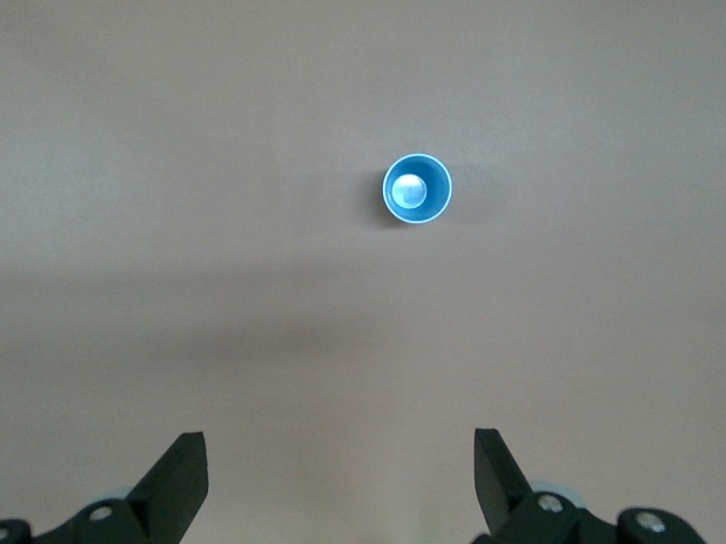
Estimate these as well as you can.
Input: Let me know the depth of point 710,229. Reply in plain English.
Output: Measured from the camera, point 710,229 is 24 in away.
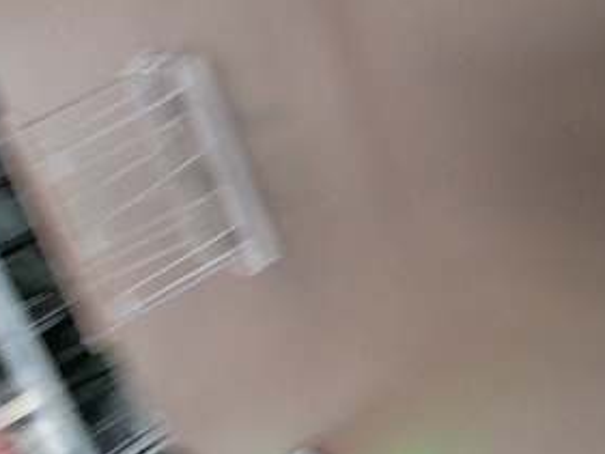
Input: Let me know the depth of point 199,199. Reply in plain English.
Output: Measured from the camera, point 199,199 is 35 in away.
